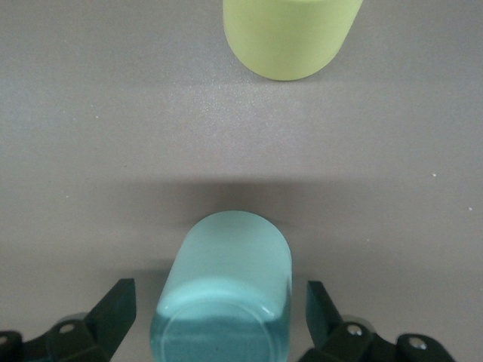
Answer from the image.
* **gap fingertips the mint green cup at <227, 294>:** 0.057 m.
